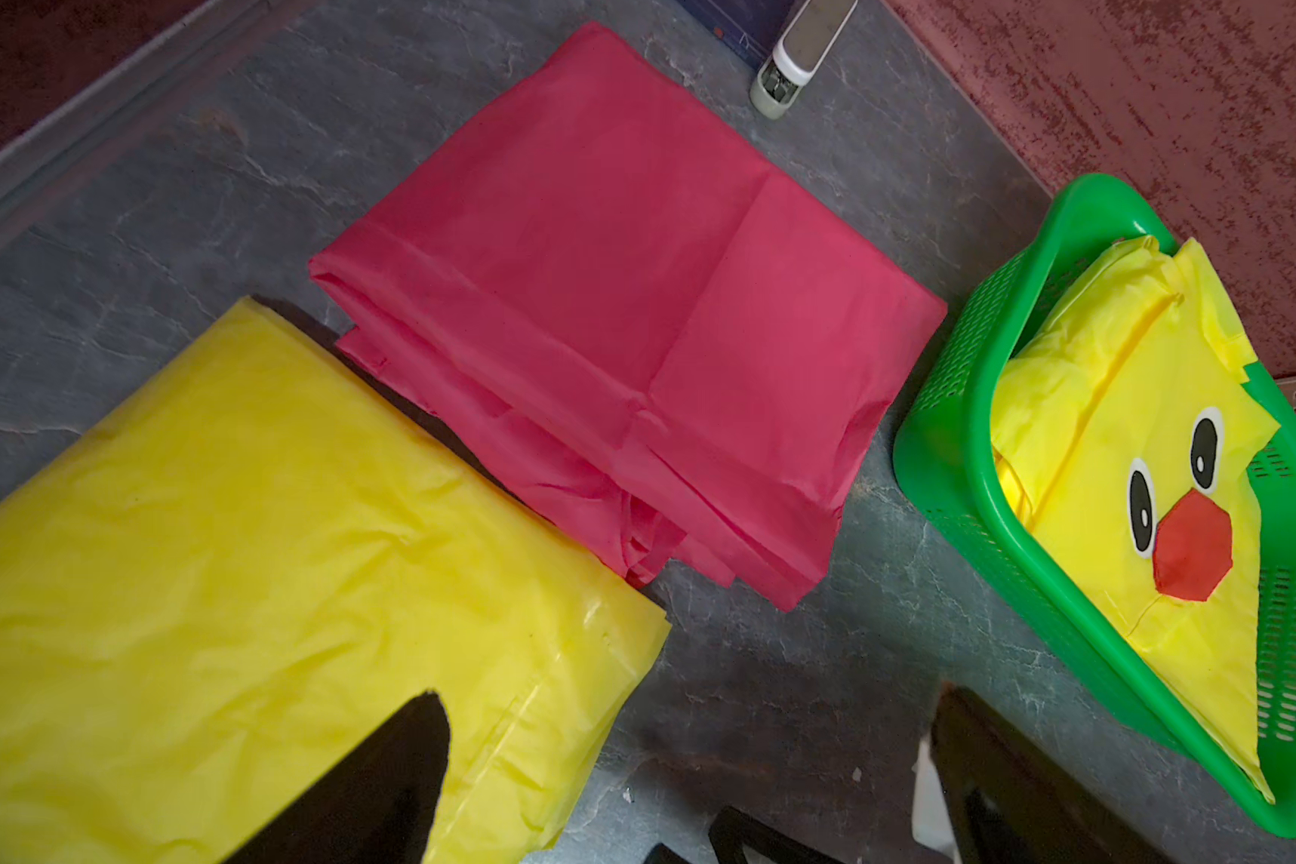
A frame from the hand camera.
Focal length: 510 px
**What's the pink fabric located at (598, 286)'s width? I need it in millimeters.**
Maybe 257 mm.

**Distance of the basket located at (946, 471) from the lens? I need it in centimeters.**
Around 29.4 cm.

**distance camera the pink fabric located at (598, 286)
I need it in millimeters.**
Around 235 mm.

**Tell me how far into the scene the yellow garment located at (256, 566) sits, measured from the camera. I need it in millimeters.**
197 mm, roughly.

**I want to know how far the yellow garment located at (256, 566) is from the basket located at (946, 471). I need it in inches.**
Roughly 13.1 in in a straight line.

